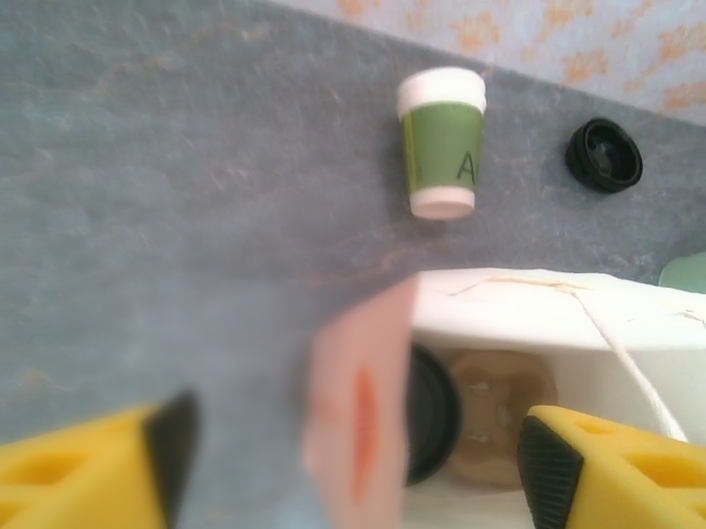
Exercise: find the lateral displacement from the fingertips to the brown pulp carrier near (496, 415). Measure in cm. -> 13.3 centimeters right
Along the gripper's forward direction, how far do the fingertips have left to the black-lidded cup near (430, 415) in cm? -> 12.9 centimeters
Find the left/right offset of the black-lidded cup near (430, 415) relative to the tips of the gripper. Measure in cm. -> 4.7 centimeters right
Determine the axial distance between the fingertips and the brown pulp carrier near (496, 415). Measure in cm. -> 23.5 centimeters
